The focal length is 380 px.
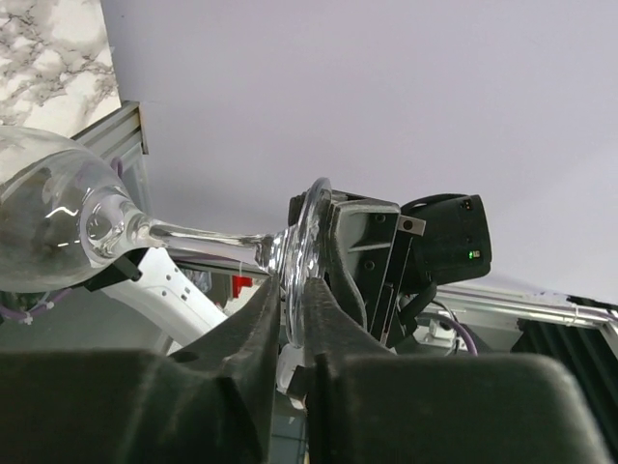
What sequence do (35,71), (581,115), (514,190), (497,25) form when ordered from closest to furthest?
1. (35,71)
2. (497,25)
3. (581,115)
4. (514,190)

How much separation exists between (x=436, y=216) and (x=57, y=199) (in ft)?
0.874

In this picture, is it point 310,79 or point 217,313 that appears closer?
point 217,313

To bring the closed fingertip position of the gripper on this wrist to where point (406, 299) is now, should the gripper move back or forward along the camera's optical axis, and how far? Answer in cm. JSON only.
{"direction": "forward", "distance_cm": 19.9}

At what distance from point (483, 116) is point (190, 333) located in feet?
1.650

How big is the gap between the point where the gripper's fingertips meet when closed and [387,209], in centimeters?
8.6

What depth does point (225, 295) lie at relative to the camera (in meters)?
1.251

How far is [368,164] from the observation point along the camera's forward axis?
62.8 cm

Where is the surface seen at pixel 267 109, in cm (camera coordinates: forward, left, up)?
(59.3, 6.8, 19.9)

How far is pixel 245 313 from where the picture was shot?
10.0 centimetres

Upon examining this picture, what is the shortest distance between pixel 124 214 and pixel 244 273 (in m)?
0.600

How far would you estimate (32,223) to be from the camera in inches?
6.13

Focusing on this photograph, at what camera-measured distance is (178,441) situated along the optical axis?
42 millimetres

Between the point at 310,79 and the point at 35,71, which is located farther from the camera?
the point at 310,79

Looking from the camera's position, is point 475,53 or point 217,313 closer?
point 217,313

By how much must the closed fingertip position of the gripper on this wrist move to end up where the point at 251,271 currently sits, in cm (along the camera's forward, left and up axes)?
(60.7, 11.4, -5.0)

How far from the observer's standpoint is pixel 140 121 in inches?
24.84

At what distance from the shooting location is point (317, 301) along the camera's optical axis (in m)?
0.110

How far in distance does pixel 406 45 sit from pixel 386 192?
233mm

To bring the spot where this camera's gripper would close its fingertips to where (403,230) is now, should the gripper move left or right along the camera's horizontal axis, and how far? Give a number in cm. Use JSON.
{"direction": "right", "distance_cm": 6.4}

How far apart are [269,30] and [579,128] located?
468 millimetres

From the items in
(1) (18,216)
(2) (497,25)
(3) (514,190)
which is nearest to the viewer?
(1) (18,216)

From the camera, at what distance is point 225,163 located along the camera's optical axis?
0.659 meters

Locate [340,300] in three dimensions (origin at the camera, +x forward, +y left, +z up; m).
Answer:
(0.210, -0.016, -0.035)

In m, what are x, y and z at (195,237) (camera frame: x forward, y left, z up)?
(0.160, 0.049, 0.000)

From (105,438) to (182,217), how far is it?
753 millimetres

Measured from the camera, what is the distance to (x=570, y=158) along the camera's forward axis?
0.574 metres
